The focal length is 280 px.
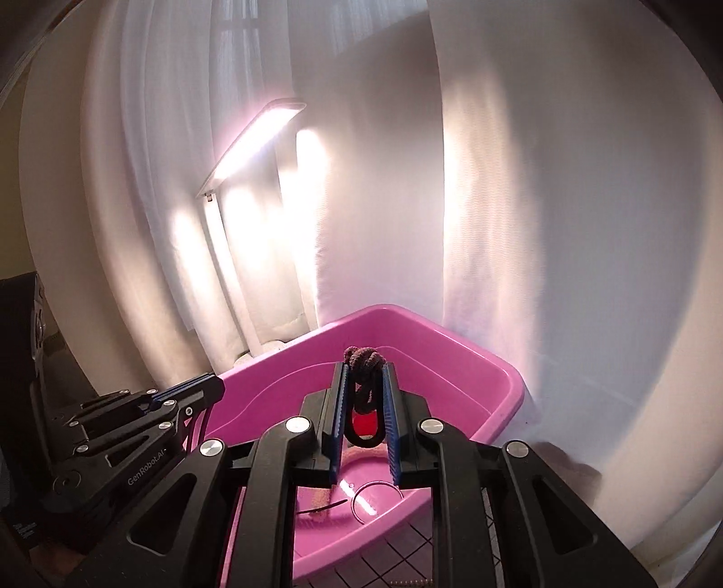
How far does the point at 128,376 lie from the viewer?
45.6 cm

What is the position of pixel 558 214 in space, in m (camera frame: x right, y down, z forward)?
(0.127, -0.062, 0.143)

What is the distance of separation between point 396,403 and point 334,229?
263 millimetres

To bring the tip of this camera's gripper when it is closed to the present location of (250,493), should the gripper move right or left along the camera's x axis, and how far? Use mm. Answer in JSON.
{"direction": "left", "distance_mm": 27}

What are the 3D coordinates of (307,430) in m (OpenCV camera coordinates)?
(-0.016, 0.035, 0.074)

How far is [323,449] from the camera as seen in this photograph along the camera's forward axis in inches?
2.81

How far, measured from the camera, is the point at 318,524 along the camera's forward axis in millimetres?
290

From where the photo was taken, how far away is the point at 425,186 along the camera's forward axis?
0.30 metres

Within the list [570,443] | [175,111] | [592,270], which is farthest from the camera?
[175,111]

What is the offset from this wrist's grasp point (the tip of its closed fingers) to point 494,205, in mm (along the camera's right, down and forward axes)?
(94, -112, 50)

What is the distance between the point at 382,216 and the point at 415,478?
0.32 m

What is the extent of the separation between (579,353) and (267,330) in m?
0.60

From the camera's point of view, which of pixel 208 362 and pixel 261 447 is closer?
pixel 261 447

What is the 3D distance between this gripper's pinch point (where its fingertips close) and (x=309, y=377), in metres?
0.26

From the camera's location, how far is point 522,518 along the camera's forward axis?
0.133ft

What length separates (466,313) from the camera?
0.958 ft

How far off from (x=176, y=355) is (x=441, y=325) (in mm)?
560

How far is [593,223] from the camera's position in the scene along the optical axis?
0.13 metres

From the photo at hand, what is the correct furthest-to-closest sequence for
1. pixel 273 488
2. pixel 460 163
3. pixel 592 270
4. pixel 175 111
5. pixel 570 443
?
1. pixel 175 111
2. pixel 570 443
3. pixel 460 163
4. pixel 592 270
5. pixel 273 488

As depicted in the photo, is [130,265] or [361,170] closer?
[361,170]

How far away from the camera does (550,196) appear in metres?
0.14

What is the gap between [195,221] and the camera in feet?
1.48

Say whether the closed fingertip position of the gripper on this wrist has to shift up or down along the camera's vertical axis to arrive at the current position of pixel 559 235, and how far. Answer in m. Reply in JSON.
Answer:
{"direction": "up", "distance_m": 0.086}

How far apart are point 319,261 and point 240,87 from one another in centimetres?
41.4

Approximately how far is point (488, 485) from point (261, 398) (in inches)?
13.23

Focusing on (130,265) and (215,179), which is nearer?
(215,179)

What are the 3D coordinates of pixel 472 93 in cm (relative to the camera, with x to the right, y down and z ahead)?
(7.5, -15.0, 14.0)
